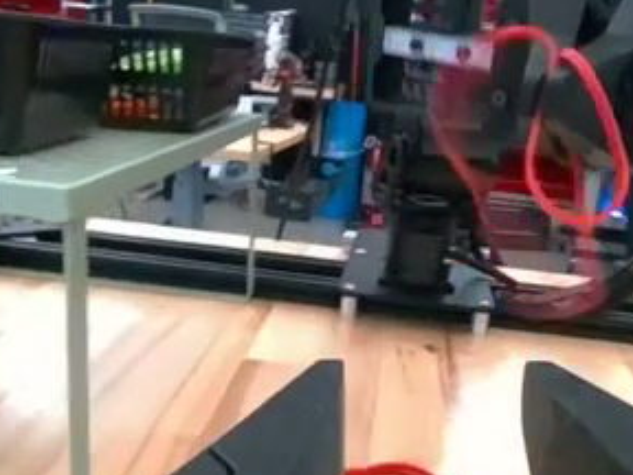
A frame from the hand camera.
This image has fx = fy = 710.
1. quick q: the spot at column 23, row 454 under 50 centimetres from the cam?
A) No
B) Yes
B
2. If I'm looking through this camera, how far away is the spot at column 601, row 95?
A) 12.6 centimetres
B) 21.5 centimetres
B
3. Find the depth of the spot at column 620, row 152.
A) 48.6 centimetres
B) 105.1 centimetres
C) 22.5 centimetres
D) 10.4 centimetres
C
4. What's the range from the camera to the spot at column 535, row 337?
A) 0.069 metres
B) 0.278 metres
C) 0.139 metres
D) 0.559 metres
D
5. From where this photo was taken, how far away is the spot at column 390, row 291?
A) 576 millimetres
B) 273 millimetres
A
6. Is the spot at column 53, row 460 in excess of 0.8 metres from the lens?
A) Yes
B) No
B
